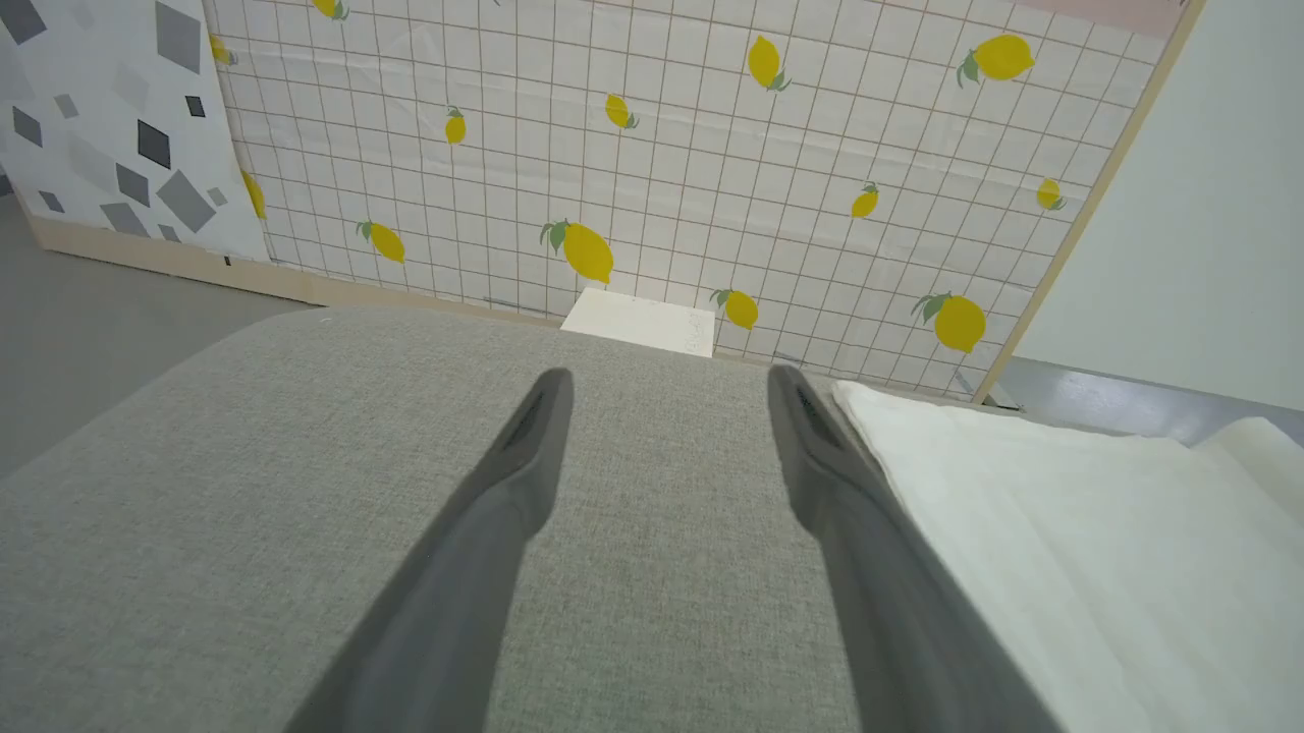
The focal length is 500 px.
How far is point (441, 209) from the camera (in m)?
0.815
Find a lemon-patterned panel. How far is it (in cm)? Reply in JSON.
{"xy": [661, 153], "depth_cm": 72.2}
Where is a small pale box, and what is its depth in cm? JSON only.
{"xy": [642, 320], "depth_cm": 79.1}
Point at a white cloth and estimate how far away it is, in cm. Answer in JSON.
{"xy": [1071, 540], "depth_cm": 20.8}
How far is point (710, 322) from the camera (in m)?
0.812
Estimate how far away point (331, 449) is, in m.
0.207
